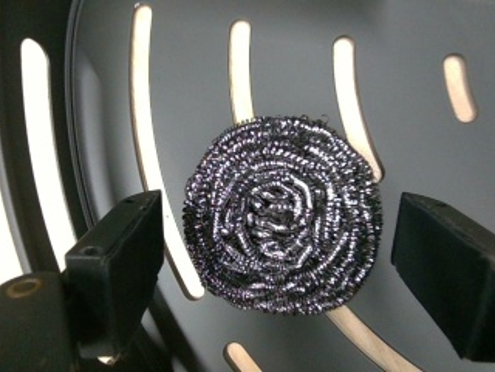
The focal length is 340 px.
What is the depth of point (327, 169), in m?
0.09
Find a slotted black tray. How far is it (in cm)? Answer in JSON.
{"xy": [460, 47], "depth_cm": 12.7}
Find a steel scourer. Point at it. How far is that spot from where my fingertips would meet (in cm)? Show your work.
Where the fingertips would meet: at (272, 205), depth ≈ 11.2 cm
Steel scourer: at (283, 213), depth ≈ 9.3 cm
Forward = object depth − fingertip depth = 9.3 − 11.2 = -1.9 cm
Right of the fingertips ≈ 0.2 cm
Down from the fingertips ≈ 0.1 cm
Total distance = √(forward² + right² + down²) = √((-1.9)² + 0.2² + 0.1²) = 1.9 cm
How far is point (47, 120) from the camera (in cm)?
14.0
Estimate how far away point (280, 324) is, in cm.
12.9
